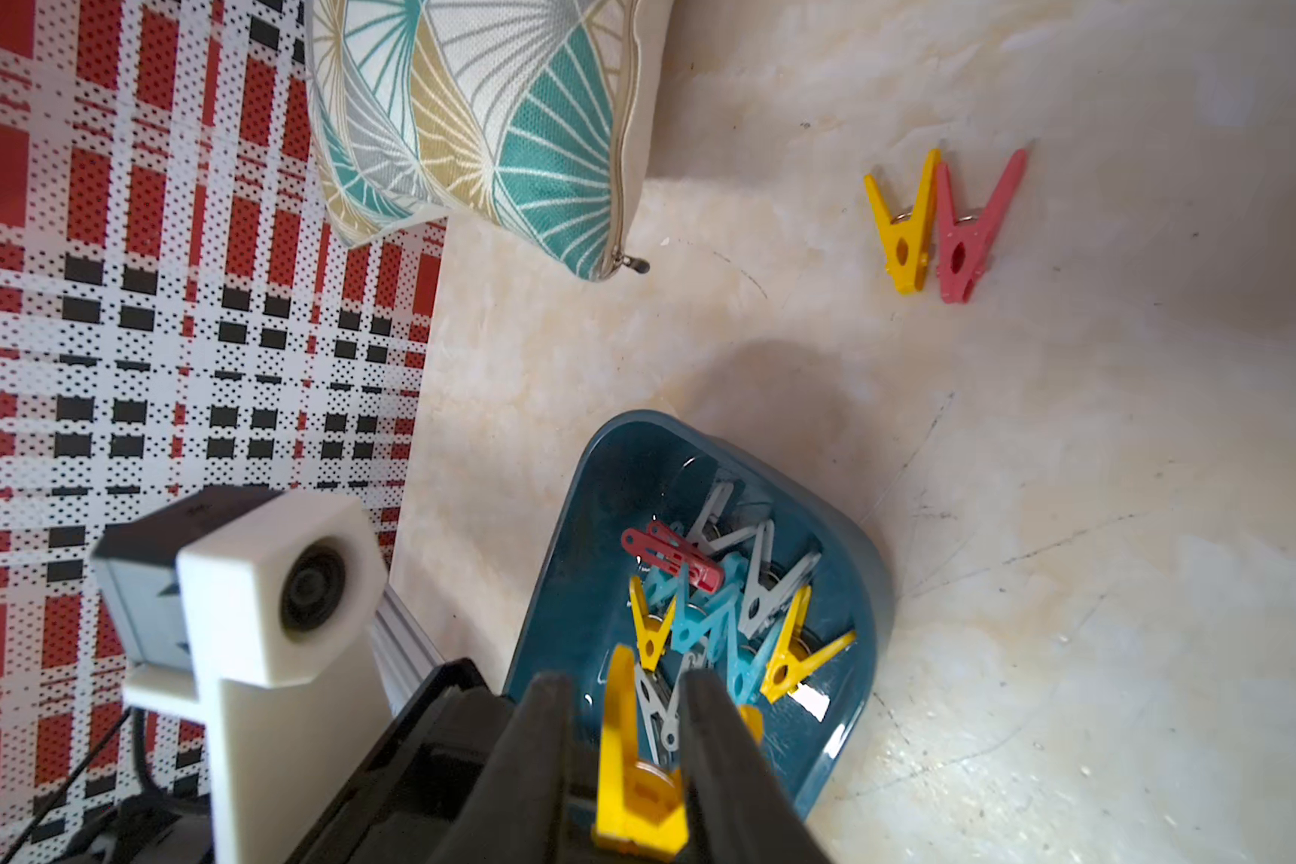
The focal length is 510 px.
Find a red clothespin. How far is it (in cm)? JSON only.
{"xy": [651, 543], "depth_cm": 27.0}
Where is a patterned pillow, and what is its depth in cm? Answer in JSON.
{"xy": [481, 104], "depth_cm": 22.4}
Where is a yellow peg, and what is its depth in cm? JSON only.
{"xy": [651, 631], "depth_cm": 28.6}
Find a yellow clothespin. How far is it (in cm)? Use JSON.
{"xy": [903, 236], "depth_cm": 21.7}
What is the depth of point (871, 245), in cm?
23.7
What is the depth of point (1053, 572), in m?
0.186
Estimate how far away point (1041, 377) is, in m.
0.192
